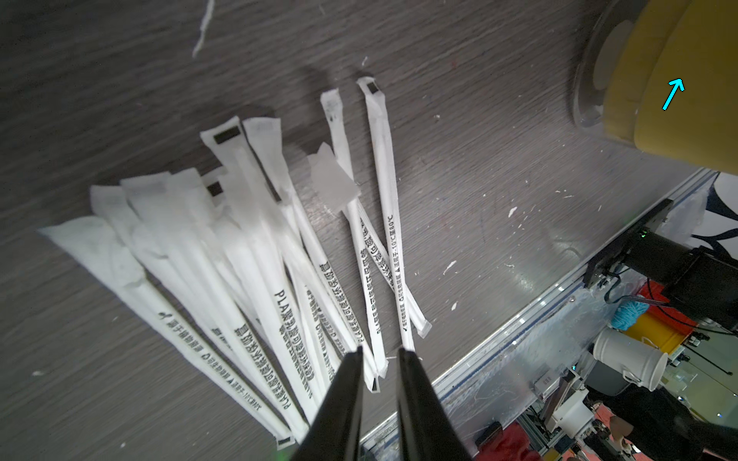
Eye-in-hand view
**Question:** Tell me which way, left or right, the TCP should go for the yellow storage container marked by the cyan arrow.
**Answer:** The side of the gripper that the yellow storage container marked by the cyan arrow is on is the right.

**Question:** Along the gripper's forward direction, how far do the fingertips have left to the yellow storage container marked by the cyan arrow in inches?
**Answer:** Moving straight along its axis, the tool tip reaches the level of the yellow storage container marked by the cyan arrow after 3.9 inches.

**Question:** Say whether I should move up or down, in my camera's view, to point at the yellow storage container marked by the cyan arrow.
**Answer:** To face the yellow storage container marked by the cyan arrow head-on, the arm should shift in its camera frame up.

